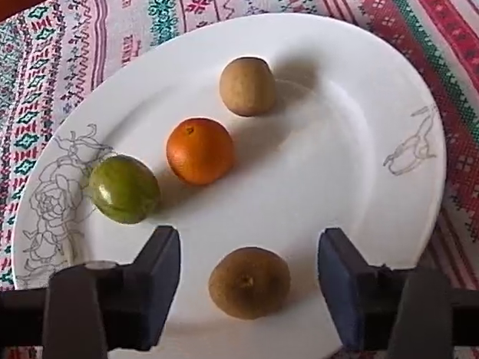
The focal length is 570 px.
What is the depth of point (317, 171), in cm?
24.1
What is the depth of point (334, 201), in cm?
22.7
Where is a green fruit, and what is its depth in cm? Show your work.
Position in the image: (121, 187)
Edges: (98, 164), (148, 214)
Apparent size = sqrt((148 - 98)^2 + (214 - 164)^2) = 71 px
Physical size ≈ 3.0 cm
Depth = focal length * physical size / apparent size = 570 * 3.0 / 71 = 24.1 cm
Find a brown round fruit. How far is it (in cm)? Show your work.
Position in the image: (249, 284)
Edges: (213, 271), (287, 295)
Apparent size = sqrt((287 - 213)^2 + (295 - 271)^2) = 78 px
Physical size ≈ 2.7 cm
Depth = focal length * physical size / apparent size = 570 * 2.7 / 78 = 19.7 cm
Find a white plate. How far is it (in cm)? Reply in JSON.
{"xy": [348, 149], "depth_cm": 24.2}
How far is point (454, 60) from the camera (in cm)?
25.3
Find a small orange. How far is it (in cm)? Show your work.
Position in the image: (198, 146)
Edges: (179, 123), (220, 177)
Apparent size = sqrt((220 - 179)^2 + (177 - 123)^2) = 68 px
Physical size ≈ 3.0 cm
Depth = focal length * physical size / apparent size = 570 * 3.0 / 68 = 25.1 cm
